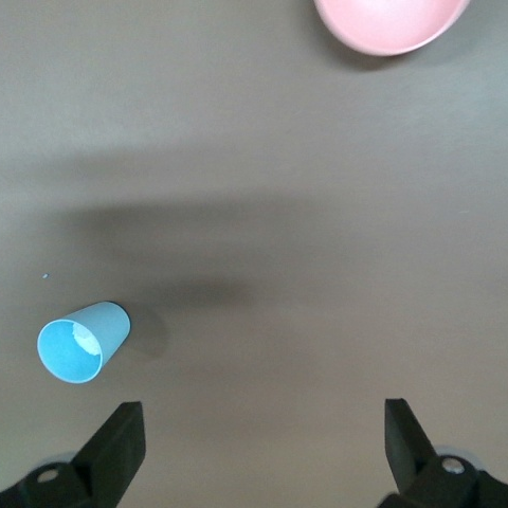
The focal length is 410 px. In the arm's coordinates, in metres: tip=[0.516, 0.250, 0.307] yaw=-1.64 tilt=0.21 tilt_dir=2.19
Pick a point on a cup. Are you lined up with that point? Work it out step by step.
Cup: pixel (77, 343)
Where the gripper would land: (325, 241)
Gap right in the picture ≈ -0.302 m
Gap up in the picture ≈ -0.128 m
Picture right, in the arm's axes = (cos(yaw), sin(yaw)) = (cos(-1.64), sin(-1.64)) = (-0.069, -0.998)
Picture up, in the arm's axes = (-sin(yaw), cos(yaw)) = (0.998, -0.069)
Move = gap right × picture right + gap up × picture up = -0.302 × (-0.069, -0.998) + (-0.128) × (0.998, -0.069) = (-0.107, 0.310) m
Target = tip + move = (0.516, 0.250) + (-0.107, 0.310) = (0.409, 0.560) m
Distance to move = √((-0.107)² + 0.310²) = 0.328 m
Lined up (within 0.02 m)? 0.328 ≥ 0.02, so no
